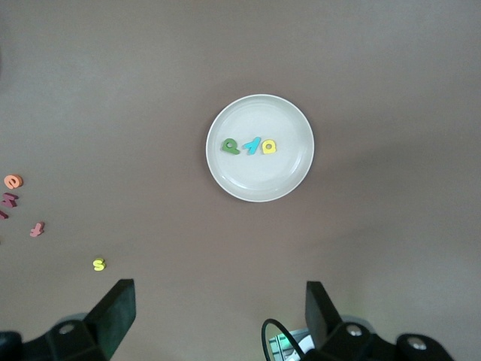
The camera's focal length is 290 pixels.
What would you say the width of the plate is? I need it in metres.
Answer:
0.196 metres.
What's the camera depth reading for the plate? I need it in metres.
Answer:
0.547 metres.
